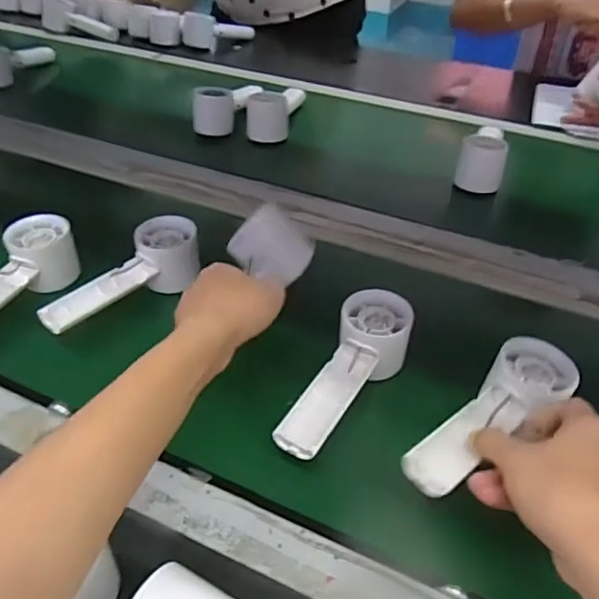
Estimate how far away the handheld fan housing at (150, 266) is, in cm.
52.7
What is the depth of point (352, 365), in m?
0.42
